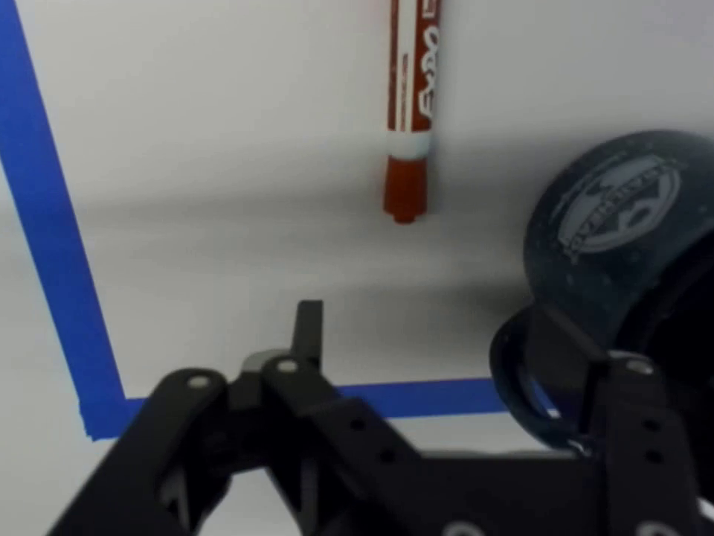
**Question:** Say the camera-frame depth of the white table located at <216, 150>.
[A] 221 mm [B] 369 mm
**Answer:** [A] 221 mm

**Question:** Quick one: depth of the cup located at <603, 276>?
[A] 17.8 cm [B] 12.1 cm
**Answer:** [A] 17.8 cm

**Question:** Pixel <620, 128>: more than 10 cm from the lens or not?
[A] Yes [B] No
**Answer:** [A] Yes

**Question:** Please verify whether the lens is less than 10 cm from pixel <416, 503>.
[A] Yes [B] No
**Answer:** [A] Yes

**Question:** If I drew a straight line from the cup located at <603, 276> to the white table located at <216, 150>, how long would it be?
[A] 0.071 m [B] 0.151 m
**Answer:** [B] 0.151 m

